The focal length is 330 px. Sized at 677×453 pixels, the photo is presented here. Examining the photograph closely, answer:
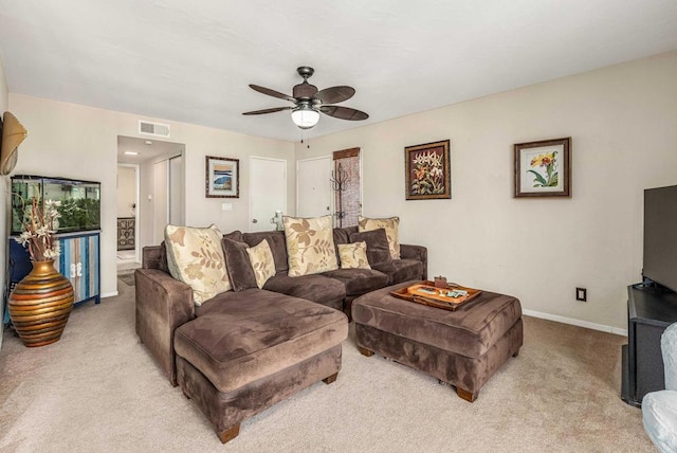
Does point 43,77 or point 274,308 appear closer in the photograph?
point 274,308

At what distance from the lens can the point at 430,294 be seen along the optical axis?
2.35 meters

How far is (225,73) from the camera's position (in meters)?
3.03

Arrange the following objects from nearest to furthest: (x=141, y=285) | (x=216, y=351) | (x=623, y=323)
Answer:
(x=216, y=351) → (x=141, y=285) → (x=623, y=323)

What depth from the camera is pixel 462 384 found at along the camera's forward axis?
188 cm

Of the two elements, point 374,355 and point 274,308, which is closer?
point 274,308

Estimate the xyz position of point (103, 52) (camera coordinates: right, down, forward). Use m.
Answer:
(-1.90, -1.41, 2.63)

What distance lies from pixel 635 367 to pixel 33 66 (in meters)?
4.98

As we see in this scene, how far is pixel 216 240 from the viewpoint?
2.55m

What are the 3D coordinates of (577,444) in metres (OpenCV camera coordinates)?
(1.13, 1.03, 1.54)

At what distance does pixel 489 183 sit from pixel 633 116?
1.29 metres

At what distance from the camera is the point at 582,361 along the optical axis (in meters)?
2.37

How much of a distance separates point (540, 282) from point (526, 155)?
132 centimetres

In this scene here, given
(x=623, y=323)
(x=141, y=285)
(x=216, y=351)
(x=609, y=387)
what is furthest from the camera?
(x=623, y=323)

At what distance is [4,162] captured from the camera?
2324 mm

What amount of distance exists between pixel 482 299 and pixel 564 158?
184 centimetres

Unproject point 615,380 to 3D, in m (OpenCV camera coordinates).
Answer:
(1.77, 0.98, 2.09)

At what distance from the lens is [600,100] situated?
296 cm

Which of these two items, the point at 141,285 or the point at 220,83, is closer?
the point at 141,285

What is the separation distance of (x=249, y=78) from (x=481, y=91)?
244 cm

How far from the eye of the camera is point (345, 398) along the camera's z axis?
75.5 inches

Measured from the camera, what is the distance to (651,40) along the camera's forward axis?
2469 mm

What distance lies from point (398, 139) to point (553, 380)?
3.35m
